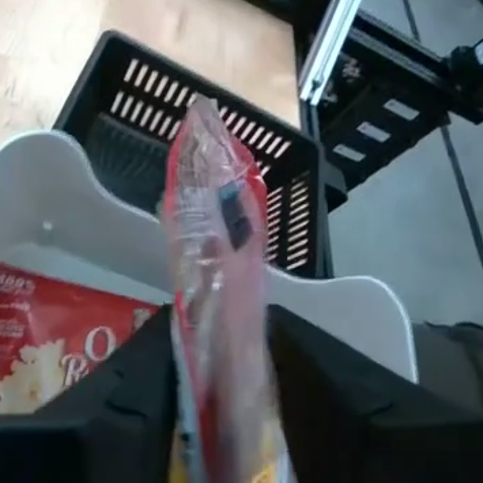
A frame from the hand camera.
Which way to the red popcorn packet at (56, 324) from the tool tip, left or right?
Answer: left
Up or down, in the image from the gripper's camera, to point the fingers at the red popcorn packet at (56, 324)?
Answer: down
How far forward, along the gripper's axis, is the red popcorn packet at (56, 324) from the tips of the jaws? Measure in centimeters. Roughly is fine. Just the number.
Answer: 8
